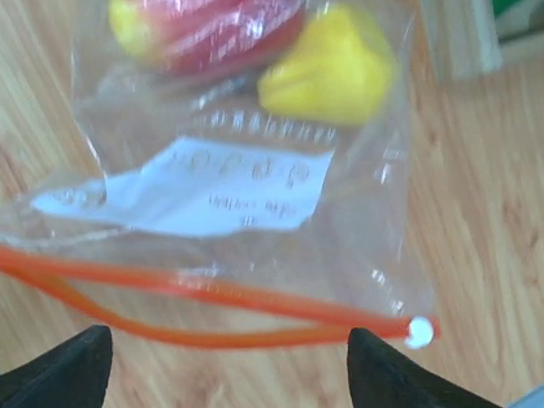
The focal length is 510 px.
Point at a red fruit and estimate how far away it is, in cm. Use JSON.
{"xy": [210, 20], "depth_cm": 28.7}
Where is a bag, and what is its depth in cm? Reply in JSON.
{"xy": [236, 221], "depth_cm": 24.1}
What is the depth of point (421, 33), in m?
0.387
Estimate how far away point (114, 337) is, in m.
0.358
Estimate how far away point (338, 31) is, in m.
0.312
